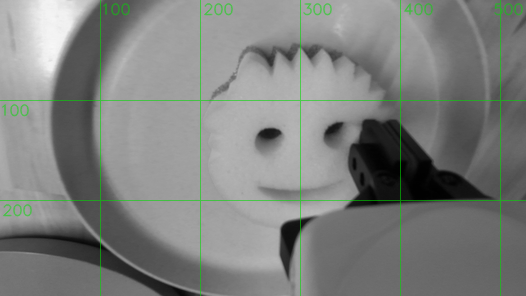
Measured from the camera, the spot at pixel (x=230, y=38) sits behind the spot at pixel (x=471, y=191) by 2.2 inches.
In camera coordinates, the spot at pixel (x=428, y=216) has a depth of 3.0 inches.
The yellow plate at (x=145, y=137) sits 7.4 inches from the camera.
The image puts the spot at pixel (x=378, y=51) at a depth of 6.6 inches.
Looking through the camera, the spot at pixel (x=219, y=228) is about 9.0 inches away.
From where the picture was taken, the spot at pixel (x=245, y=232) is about 9.2 inches away.
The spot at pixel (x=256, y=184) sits 6.3 inches from the camera.
